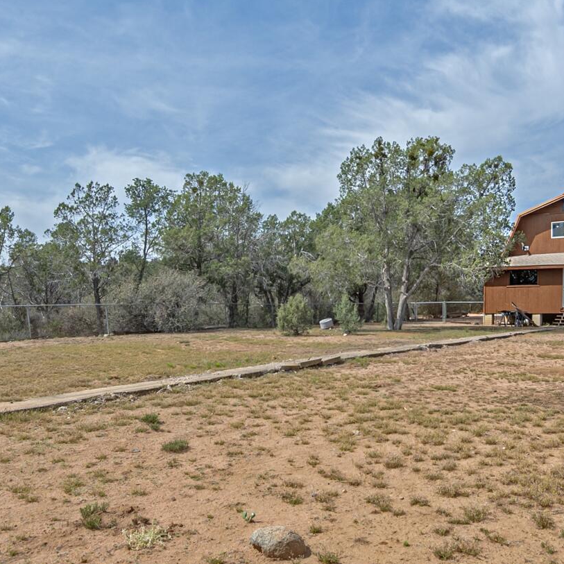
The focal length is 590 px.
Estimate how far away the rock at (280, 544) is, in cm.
348.0
